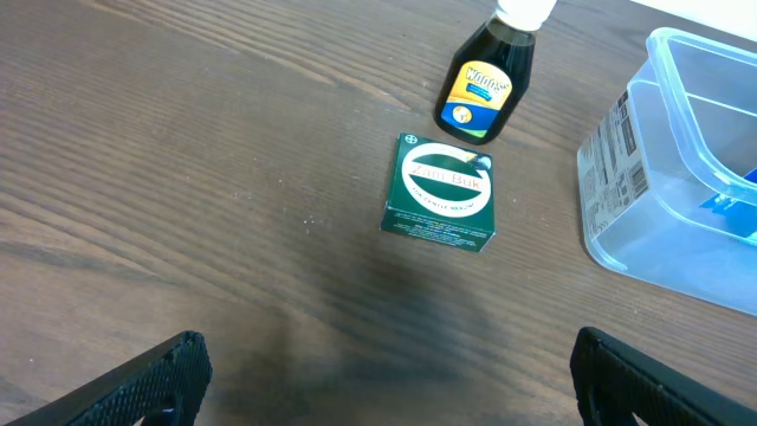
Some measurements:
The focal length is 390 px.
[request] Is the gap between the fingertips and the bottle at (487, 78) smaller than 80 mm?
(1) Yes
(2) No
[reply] 2
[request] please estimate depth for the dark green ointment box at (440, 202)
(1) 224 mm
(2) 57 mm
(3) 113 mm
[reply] 1
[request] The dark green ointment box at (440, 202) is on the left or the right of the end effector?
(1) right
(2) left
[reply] 1
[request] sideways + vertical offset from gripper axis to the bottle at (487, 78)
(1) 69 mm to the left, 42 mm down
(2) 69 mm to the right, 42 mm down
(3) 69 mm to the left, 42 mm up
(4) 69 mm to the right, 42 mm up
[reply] 4
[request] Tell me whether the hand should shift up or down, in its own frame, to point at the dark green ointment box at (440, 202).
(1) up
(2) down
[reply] 2
